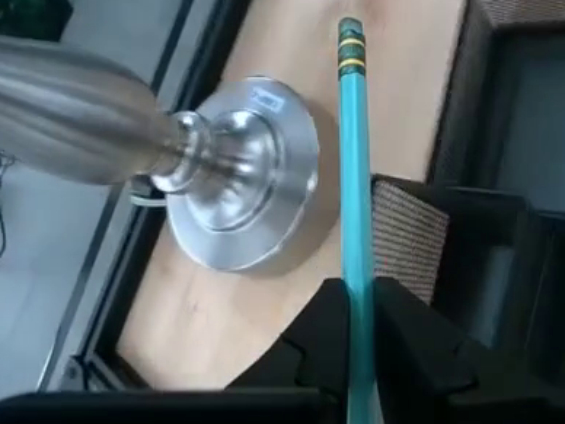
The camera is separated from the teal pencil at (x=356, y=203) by 10 centimetres.
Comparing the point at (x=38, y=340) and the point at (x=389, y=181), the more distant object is the point at (x=38, y=340).
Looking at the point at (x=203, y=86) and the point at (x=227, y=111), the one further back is the point at (x=203, y=86).
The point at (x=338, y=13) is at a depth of 32 centimetres.
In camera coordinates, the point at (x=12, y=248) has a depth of 234 centimetres.
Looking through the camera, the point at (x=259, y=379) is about 6 centimetres away.
